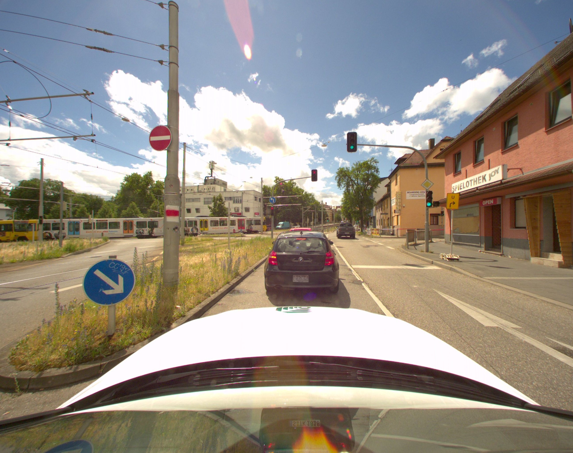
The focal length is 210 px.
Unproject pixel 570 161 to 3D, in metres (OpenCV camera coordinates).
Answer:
(8.78, -1.97, 6.72)

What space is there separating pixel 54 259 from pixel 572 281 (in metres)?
19.7

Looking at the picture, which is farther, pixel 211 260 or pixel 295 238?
pixel 211 260

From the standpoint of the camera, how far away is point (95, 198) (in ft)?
261

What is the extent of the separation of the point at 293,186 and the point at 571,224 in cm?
7070

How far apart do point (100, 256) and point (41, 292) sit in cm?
810

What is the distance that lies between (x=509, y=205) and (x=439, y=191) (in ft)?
59.3

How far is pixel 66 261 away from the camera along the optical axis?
1017 centimetres

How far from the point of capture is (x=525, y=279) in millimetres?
5637

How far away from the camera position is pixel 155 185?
72.9 m

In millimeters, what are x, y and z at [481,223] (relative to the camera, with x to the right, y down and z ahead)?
(10067, -102, 11325)

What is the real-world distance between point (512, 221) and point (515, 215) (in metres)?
0.27

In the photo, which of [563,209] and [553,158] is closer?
[563,209]

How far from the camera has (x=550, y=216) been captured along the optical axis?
25.6 ft

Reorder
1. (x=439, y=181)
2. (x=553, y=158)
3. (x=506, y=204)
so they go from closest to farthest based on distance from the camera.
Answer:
(x=553, y=158), (x=506, y=204), (x=439, y=181)

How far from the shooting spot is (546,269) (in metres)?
6.56

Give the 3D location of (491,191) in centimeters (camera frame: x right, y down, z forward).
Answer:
(894, -148, 952)

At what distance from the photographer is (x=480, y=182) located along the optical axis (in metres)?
10.1

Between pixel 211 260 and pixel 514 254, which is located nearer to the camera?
pixel 211 260

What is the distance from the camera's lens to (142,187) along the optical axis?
68.4m

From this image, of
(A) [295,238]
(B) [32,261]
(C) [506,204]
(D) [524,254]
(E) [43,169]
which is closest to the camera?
(A) [295,238]

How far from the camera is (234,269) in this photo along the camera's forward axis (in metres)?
6.24

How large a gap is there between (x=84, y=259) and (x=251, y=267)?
31.7ft
